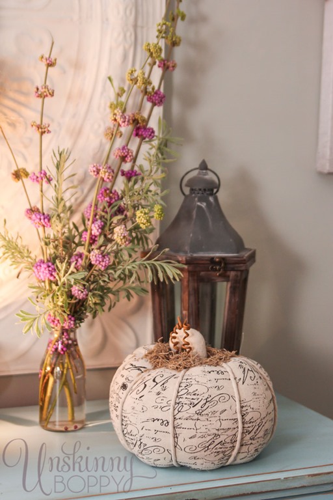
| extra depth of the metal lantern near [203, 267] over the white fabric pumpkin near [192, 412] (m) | 0.23 |
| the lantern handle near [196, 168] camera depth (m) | 1.61 |
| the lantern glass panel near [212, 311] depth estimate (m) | 1.53 |
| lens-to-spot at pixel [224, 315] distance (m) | 1.52 |
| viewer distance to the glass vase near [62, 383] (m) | 1.44 |
